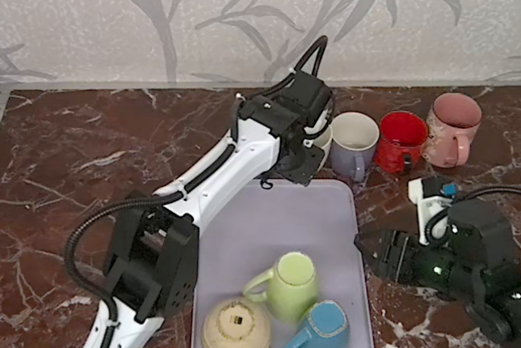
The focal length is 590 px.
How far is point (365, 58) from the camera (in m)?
1.238
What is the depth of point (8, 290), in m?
0.957
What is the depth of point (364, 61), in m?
1.242
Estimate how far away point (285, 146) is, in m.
0.774
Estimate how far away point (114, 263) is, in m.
0.668
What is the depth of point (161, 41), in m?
1.201
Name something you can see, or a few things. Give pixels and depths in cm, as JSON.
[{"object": "lavender mug", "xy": [352, 144], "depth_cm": 110.3}, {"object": "cream teapot", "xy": [237, 336], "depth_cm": 81.2}, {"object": "blue mug", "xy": [324, 344], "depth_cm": 80.2}]
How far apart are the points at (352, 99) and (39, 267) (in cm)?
67.9
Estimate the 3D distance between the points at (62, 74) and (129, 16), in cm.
22.2
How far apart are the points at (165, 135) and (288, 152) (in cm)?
43.9
